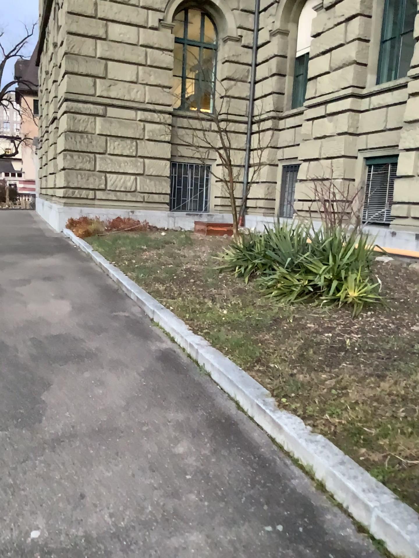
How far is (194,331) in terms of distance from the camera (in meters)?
4.07

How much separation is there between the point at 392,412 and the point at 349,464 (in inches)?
21.1

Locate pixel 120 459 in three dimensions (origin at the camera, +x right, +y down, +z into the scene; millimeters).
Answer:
(-437, 923, 2275)

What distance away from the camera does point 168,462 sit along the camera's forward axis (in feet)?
7.48

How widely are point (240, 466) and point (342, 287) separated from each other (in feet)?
10.2

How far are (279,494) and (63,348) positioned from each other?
229 cm

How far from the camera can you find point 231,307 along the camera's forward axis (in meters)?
4.78

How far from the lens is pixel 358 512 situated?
187 centimetres

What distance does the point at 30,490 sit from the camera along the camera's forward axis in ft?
6.61

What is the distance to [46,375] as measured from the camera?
128 inches

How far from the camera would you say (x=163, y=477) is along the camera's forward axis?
84.9 inches

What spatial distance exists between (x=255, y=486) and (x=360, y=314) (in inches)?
110

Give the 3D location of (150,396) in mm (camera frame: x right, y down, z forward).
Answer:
(-375, 802, 2984)

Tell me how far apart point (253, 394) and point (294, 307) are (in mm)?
2094

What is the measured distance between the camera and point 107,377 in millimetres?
3258

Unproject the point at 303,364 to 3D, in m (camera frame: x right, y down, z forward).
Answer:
(0.66, 0.64, 3.23)

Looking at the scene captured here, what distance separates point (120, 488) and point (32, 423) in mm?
809

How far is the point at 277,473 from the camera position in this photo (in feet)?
7.27
